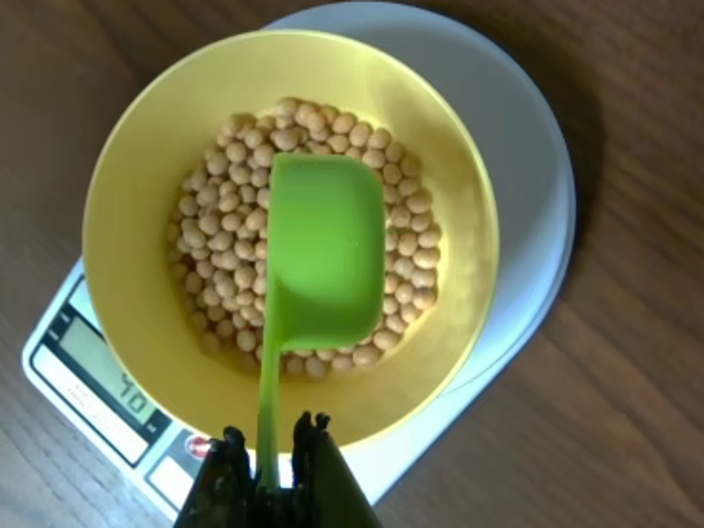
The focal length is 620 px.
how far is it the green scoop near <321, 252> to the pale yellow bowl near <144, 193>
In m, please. Around 0.100 metres, point to point.
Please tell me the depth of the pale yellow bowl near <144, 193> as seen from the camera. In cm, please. Somewhere near 19.6 centimetres.
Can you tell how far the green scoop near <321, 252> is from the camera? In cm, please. 12.0 centimetres.
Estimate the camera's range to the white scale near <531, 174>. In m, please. 0.206 metres.
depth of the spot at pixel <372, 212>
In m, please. About 0.124 metres from the camera.
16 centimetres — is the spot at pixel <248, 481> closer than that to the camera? Yes.
